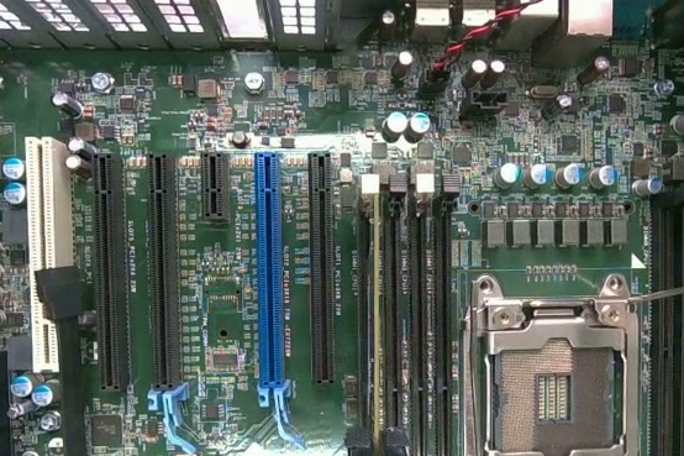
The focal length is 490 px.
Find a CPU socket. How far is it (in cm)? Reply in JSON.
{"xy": [552, 362], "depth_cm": 20.1}
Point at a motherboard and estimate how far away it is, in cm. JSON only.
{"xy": [321, 250], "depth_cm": 19.2}
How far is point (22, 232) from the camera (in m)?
0.18
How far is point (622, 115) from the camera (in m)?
0.20
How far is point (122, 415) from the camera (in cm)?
19.3
